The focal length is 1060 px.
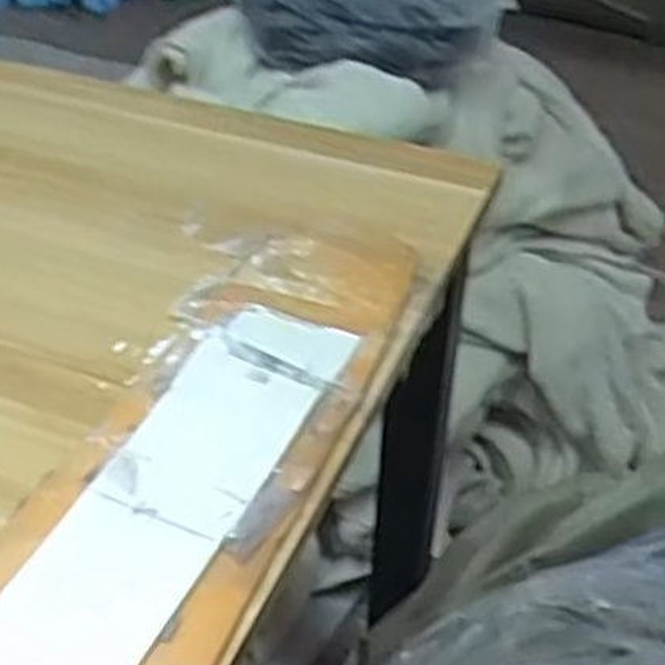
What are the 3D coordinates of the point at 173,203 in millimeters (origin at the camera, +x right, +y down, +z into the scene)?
(-107, -87, 717)

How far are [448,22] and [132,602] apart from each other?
2.432ft

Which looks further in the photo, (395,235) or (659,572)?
(659,572)

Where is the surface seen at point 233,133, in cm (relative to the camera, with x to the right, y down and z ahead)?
(-7.2, -14.3, 77.0)

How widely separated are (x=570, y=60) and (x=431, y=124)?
960 millimetres

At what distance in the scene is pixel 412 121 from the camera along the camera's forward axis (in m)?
1.09

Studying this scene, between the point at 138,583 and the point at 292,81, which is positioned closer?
the point at 138,583

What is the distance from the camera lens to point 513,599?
900 millimetres

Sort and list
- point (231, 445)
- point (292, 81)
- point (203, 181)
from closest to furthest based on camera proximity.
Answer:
point (231, 445) < point (203, 181) < point (292, 81)

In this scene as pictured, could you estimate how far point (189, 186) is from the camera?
0.73 meters

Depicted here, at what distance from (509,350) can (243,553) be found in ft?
2.60

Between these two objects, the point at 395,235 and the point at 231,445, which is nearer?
the point at 231,445

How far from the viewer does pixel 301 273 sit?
65.7 cm

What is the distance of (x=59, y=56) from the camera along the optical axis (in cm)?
214.8

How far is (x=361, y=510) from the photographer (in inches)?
47.38

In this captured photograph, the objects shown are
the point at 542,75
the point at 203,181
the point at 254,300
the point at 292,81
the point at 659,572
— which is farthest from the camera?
the point at 542,75

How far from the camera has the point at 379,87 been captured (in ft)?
3.43

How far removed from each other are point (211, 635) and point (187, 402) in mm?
143

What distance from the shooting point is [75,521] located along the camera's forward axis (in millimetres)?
503

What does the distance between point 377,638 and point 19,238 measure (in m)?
0.52

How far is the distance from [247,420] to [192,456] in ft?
0.12

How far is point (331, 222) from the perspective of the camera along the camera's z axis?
0.70m

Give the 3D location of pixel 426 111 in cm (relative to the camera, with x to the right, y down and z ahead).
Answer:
(9.3, -21.8, 107.0)
